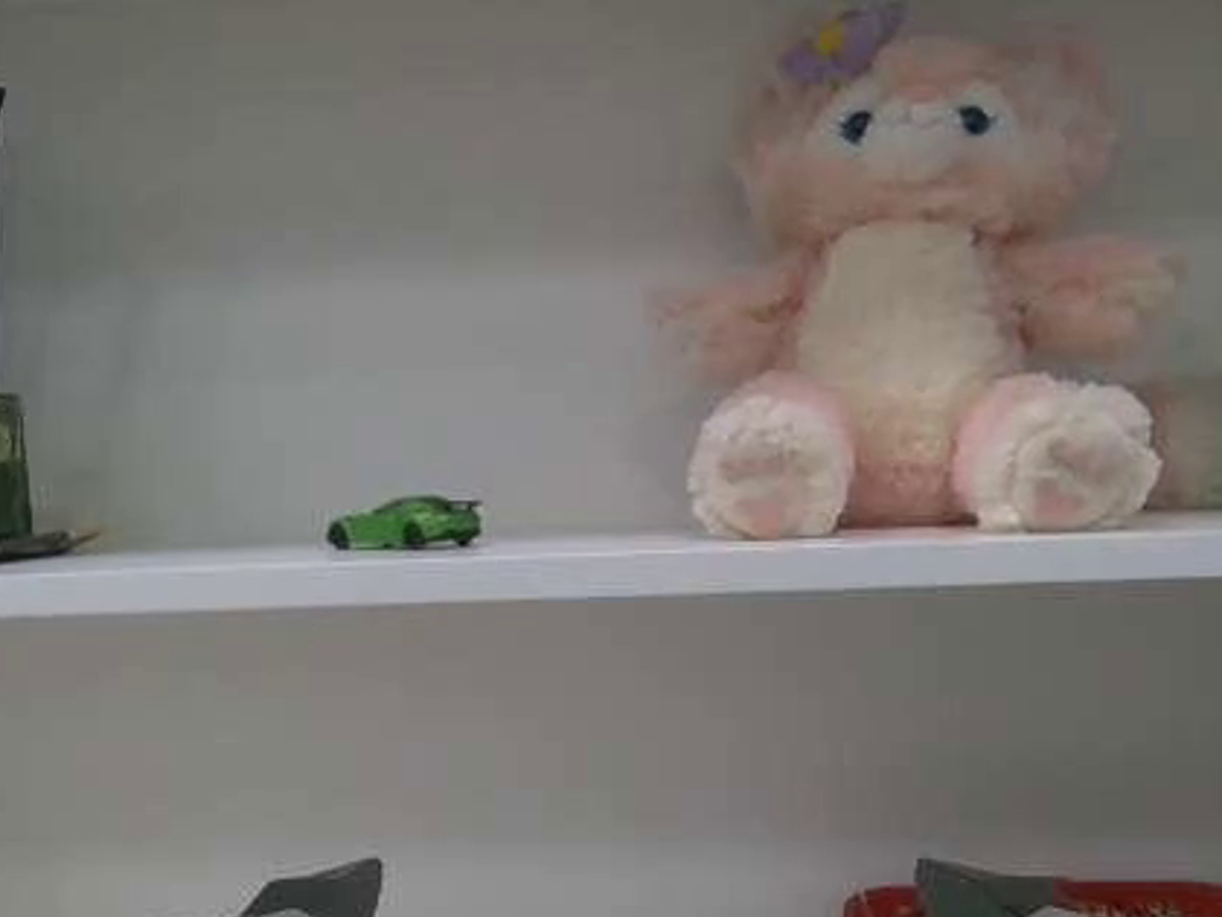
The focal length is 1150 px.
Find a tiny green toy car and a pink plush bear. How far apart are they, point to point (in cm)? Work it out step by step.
Tiny green toy car: pixel (417, 522), depth ~ 52.6 cm
Pink plush bear: pixel (909, 167), depth ~ 54.9 cm
Offset in the image plane ~ 29.1 cm
Depth offset = 54.9 - 52.6 = 2.3 cm
Straight-line distance = sqrt(offset in the image plane**2 + depth offset**2) = sqrt(29.1**2 + 2.3**2) = 29.2 cm
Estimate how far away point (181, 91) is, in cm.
68.0
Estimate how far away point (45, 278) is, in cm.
70.3
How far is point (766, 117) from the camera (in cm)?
61.1
